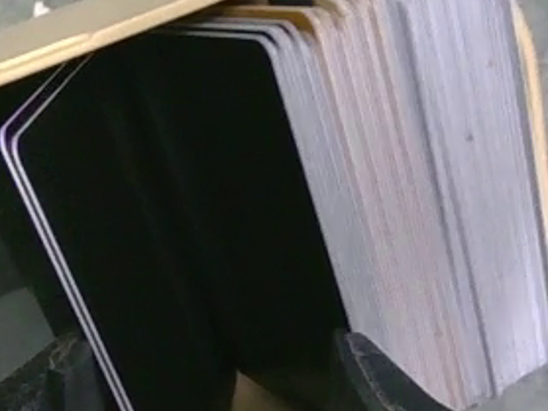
Q: How far away does pixel x=116, y=311 sit from the point where this was shot? Answer in a sentence.
A: From the lens, pixel x=116, y=311 is about 14.3 cm away.
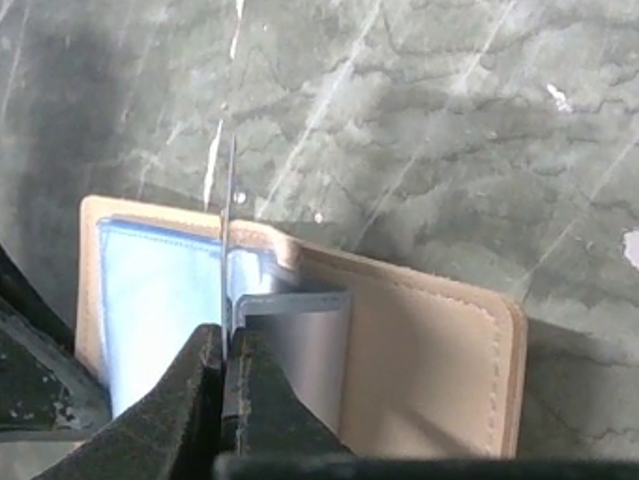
Q: How far away does pixel x=214, y=254 sit from the point where this was shot? Answer in a sentence.
A: From the lens, pixel x=214, y=254 is about 19.8 cm away.
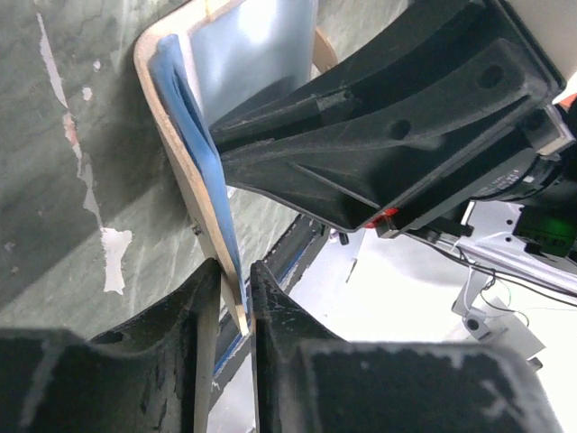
Q: How far away does pixel x=540, y=181 sit from the point where this was shot? Answer in a sentence.
A: From the lens, pixel x=540, y=181 is about 20.2 cm away.
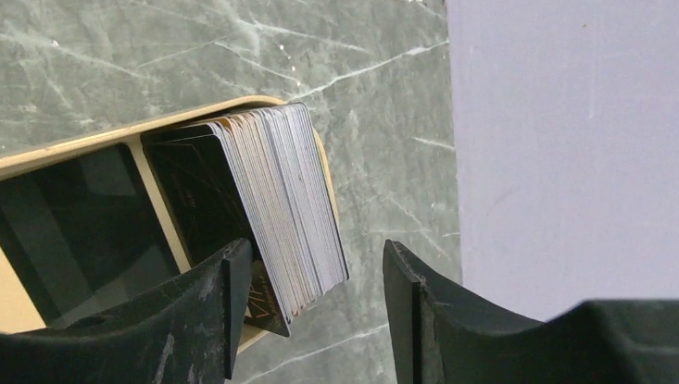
Q: How far away does pixel x=84, y=360 sit from the point where this was shot? Answer in a sentence.
A: From the lens, pixel x=84, y=360 is about 4.8 cm away.
